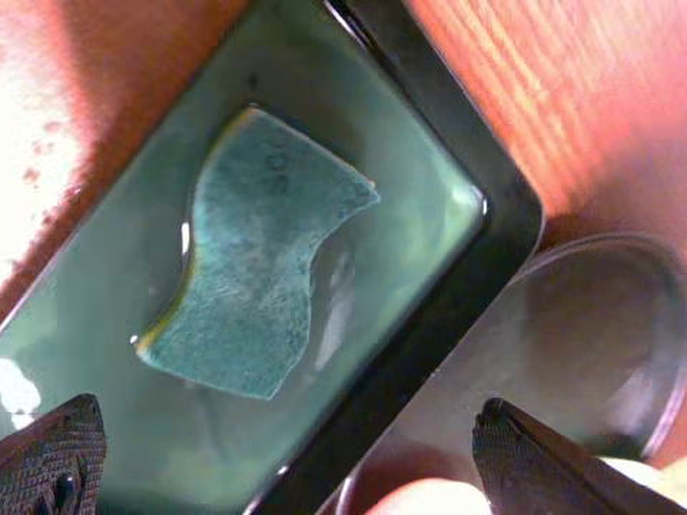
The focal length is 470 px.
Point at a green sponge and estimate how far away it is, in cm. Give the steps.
Pixel: (278, 192)
Opposite edges: (192, 381), (312, 140)
Apparent size = √((312 − 192)² + (381 − 140)²) = 269 px
True size ≈ 11.4 cm
Distance = focal length × true size ÷ apparent size = 470 × 11.4 ÷ 269 = 19.9 cm
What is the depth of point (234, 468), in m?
0.264
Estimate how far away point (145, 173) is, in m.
0.191
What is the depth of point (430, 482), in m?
0.333
